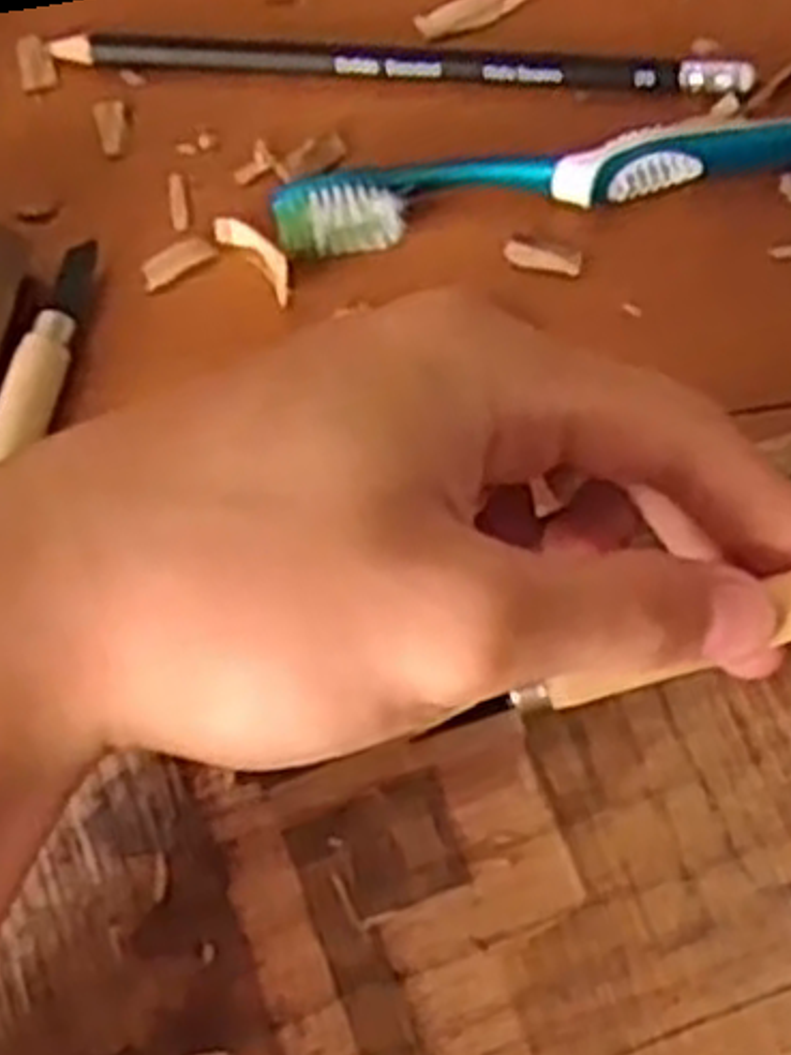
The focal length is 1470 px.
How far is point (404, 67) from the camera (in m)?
0.36
